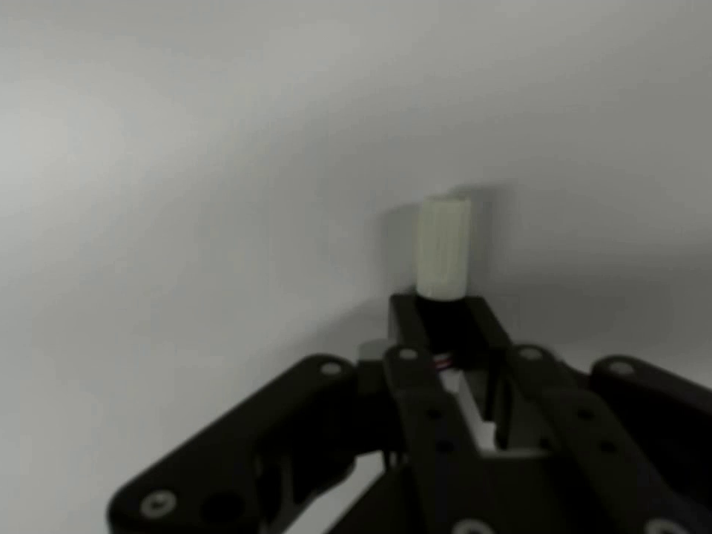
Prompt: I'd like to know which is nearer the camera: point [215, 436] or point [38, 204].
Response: point [215, 436]

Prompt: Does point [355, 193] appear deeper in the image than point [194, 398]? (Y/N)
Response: N

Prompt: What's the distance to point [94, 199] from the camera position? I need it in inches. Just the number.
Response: 6.9

